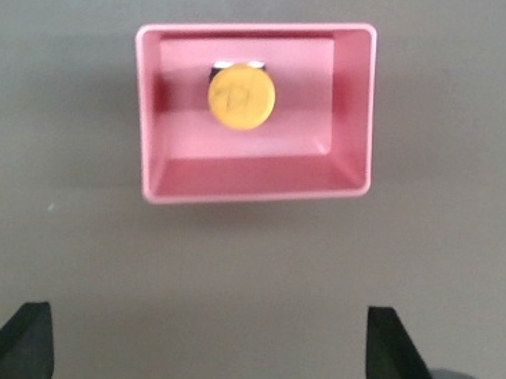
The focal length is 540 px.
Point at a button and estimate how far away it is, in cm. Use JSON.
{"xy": [242, 100], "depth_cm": 31.2}
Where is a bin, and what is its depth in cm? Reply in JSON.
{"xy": [253, 31], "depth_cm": 33.8}
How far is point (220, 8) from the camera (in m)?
0.382
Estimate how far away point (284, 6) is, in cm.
38.6
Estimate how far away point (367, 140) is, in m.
0.342
